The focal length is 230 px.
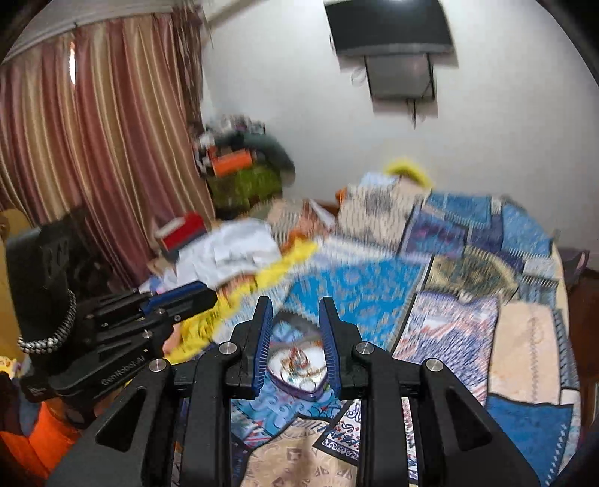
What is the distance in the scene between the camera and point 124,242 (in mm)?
1394

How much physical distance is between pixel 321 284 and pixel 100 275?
1.485 meters

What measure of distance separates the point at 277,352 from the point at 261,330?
0.263 meters

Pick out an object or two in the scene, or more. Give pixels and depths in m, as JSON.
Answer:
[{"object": "heart-shaped purple tin", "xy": [299, 388], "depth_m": 0.255}, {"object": "patchwork bed quilt", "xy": [359, 281], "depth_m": 0.436}]

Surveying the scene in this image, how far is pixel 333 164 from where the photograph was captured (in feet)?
5.290

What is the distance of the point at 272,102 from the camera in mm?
1565

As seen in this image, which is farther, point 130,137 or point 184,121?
point 184,121

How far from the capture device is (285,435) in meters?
0.211

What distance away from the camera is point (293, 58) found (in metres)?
1.257

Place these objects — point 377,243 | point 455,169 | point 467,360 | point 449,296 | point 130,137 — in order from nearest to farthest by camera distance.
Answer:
1. point 467,360
2. point 449,296
3. point 377,243
4. point 455,169
5. point 130,137

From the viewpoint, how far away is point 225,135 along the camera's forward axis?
1535 millimetres

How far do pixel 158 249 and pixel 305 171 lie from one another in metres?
1.325

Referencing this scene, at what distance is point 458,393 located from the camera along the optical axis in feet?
0.154

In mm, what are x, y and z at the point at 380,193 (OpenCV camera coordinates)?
(281, -173, 685)

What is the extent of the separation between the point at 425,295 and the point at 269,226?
2.910ft

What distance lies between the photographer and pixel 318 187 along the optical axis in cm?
180.2

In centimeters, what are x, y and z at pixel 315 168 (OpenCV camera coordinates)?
(18.3, -61.5, 171.1)

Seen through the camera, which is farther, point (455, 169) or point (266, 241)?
point (455, 169)
